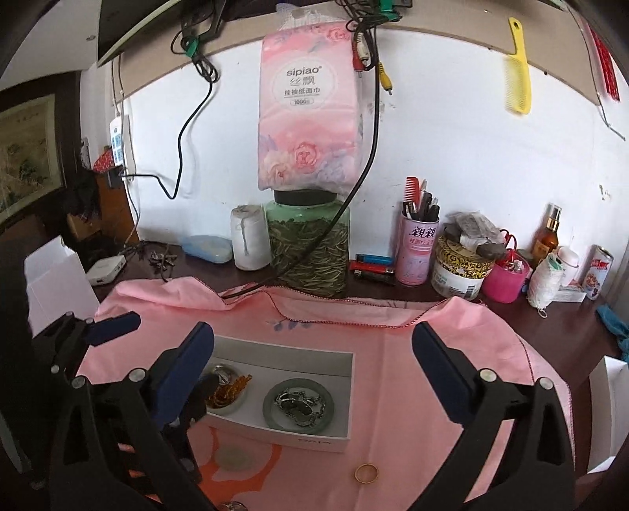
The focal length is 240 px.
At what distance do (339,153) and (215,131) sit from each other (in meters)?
0.29

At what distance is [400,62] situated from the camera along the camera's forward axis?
272 millimetres

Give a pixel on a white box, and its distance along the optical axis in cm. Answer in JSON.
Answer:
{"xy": [314, 355], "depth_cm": 23.4}

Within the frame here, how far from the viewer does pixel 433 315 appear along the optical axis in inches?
11.47

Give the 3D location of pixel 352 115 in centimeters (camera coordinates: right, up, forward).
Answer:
(4.8, 16.7, 24.7)

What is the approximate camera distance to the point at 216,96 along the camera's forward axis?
0.36 metres

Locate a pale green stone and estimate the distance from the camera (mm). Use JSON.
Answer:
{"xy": [236, 458], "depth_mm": 160}

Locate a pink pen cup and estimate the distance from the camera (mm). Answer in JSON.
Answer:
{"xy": [416, 251], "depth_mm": 357}

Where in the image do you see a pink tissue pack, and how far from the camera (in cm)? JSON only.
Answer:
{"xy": [310, 110], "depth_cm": 25.5}

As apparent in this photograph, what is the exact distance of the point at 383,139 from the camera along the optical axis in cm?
34.5

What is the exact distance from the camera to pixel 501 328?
0.25 metres

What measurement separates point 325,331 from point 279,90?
32.2 cm

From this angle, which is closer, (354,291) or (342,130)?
(342,130)

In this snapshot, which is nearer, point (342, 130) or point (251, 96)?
point (342, 130)

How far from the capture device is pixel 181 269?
46.9cm

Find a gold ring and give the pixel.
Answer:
(366, 472)

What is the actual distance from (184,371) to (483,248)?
1.227 feet

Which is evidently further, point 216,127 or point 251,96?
point 216,127

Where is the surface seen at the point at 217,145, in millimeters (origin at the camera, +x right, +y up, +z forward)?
(-188, 223, 417)

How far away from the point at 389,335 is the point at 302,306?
0.13m

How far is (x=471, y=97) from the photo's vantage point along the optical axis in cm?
26.3

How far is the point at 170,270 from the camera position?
46.7cm

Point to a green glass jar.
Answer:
[305, 240]
